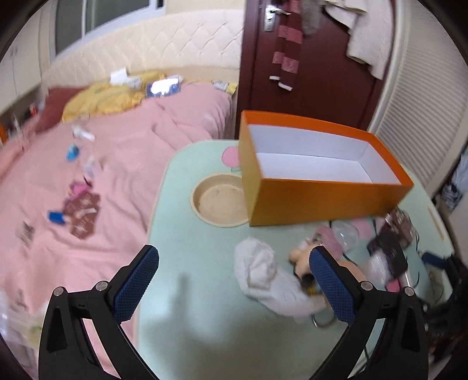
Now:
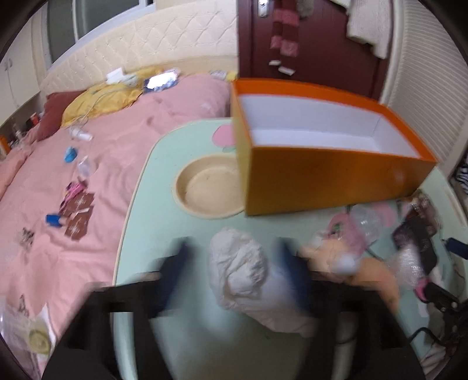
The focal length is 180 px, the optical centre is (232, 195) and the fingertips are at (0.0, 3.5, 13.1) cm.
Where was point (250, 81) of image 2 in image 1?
[258, 113]
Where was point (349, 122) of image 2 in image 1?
[339, 149]
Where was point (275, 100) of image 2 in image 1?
[278, 128]
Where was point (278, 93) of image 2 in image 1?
[281, 123]
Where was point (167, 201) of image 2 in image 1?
[186, 210]
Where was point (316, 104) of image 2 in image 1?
[313, 134]
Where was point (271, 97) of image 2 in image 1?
[275, 126]
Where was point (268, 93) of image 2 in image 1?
[273, 123]
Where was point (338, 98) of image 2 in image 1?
[332, 129]
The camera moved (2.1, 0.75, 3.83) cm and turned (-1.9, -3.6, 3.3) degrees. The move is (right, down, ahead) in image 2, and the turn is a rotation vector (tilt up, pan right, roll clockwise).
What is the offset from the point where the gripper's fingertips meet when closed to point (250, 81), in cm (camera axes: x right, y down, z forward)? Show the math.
Same point in image 1: (258, 113)
Lens distortion: too large to triangulate
Depth by eye ≈ 16.5 cm
Right of the camera ≈ 1.9 cm
Down from the camera ≈ -12.3 cm
Offset = (right, down, depth) − fingertips = (1.9, -12.3, 16.5) − (0.0, 3.5, 13.1) = (1.9, -15.8, 3.4) cm
Would the fingertips close on that exact spot? no
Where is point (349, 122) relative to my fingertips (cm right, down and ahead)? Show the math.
Same point in image 1: (339, 149)
Lens distortion: too large to triangulate
Depth by eye ≈ 20.6 cm
Right of the camera ≈ 17.1 cm
Down from the camera ≈ -10.7 cm
Offset = (right, down, depth) − fingertips = (17.1, -10.7, 20.6) − (0.0, 3.5, 13.1) = (17.1, -14.2, 7.5) cm
Would the fingertips close on that exact spot? no
